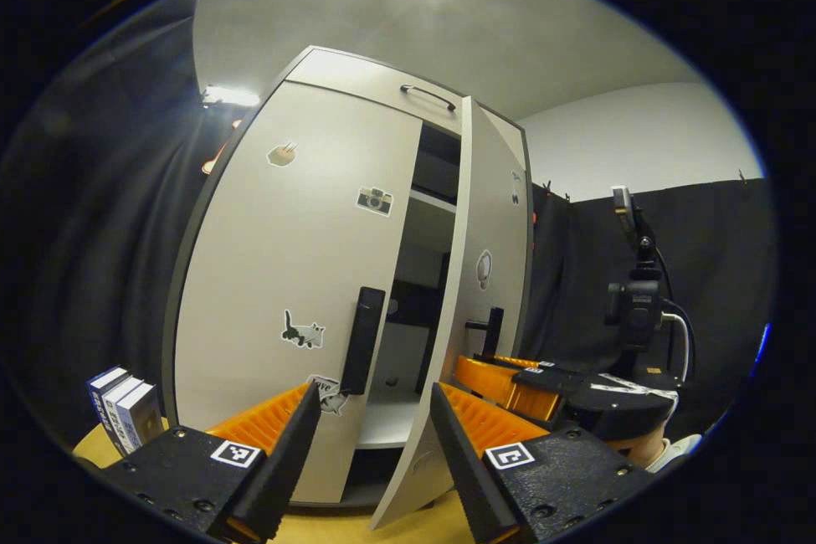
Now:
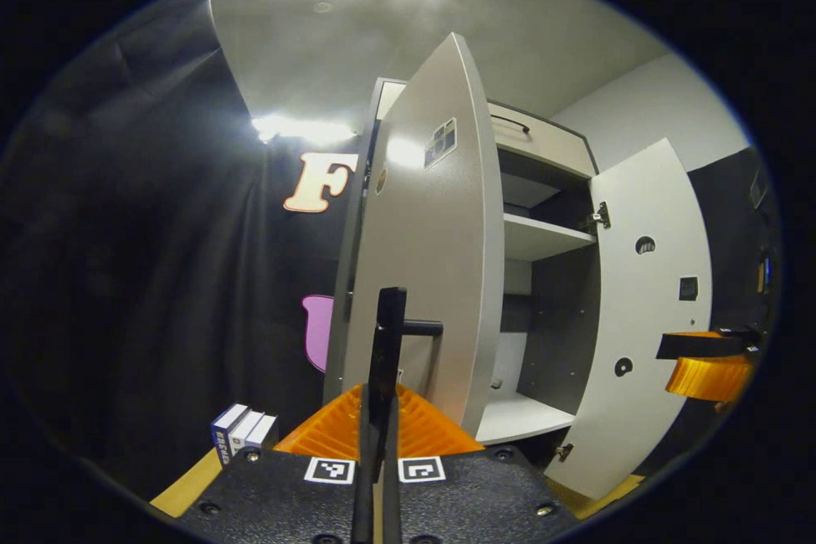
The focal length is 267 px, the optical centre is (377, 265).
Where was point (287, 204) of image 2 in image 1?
[205, 167]
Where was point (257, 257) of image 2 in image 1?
[166, 219]
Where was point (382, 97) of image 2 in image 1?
[303, 62]
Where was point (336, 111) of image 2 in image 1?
hidden
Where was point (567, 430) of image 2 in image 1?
hidden
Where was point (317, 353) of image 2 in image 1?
hidden
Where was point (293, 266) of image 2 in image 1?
hidden
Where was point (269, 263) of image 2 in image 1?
[176, 226]
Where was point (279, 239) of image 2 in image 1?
[189, 203]
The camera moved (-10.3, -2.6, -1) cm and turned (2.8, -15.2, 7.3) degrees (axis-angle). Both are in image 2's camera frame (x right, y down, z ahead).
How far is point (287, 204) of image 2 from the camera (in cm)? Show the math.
Same point in image 1: (205, 167)
Lens distortion: too large to triangulate
Depth by eye ≈ 89.2 cm
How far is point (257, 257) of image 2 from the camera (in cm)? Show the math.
Same point in image 1: (166, 219)
Lens distortion: too large to triangulate
Depth by eye ≈ 84.1 cm
